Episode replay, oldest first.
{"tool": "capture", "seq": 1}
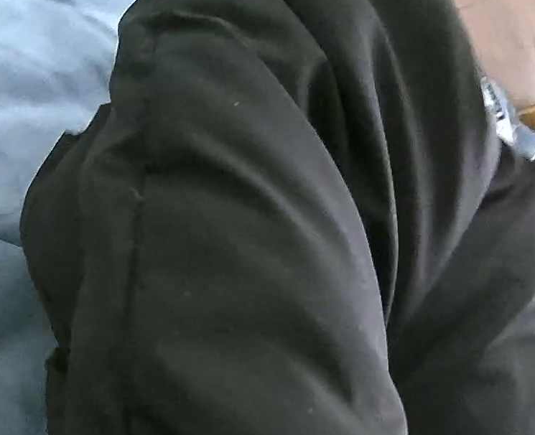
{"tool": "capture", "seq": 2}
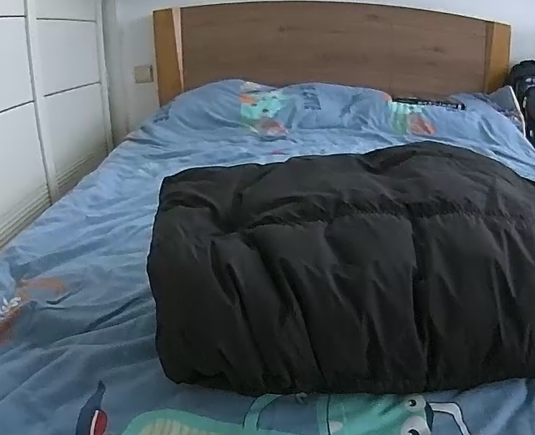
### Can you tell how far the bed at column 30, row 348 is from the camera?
~48.0 cm

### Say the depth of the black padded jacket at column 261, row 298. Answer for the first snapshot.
~5.8 cm

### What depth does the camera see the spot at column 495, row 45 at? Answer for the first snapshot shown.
~126.3 cm

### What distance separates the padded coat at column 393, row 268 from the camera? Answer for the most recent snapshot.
~37.0 cm

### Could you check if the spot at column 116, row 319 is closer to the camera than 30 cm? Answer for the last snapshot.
no

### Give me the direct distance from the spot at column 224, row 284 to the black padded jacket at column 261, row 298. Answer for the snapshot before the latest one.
~0.6 cm

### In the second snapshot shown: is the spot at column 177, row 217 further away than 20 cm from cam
yes

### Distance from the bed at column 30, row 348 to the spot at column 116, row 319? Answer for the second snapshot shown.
~12.0 cm

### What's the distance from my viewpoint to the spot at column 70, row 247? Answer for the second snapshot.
~69.5 cm

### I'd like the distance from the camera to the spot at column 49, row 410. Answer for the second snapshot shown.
~38.9 cm

